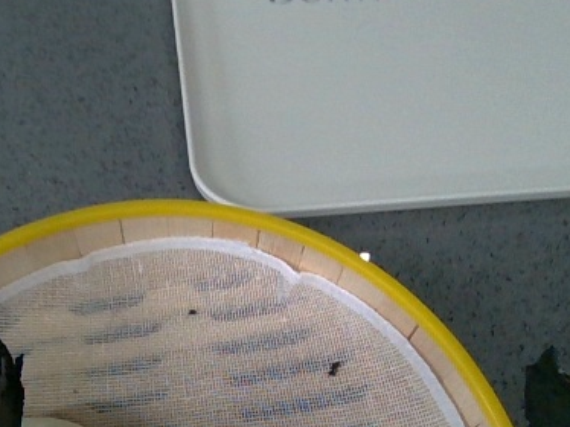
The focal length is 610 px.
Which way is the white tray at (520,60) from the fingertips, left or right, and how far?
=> 18.2 centimeters to the right
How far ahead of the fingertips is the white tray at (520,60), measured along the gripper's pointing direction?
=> 30.7 centimeters
